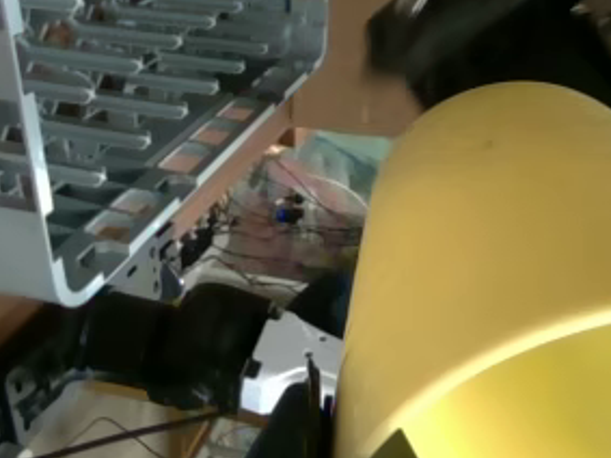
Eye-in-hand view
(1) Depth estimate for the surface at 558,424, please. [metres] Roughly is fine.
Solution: 0.13 metres from the camera.
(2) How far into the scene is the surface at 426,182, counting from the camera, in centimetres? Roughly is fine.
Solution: Close to 11 centimetres.
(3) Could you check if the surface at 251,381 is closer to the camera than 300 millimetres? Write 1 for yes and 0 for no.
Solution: 0
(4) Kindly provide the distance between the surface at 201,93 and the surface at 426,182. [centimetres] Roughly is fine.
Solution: approx 50 centimetres
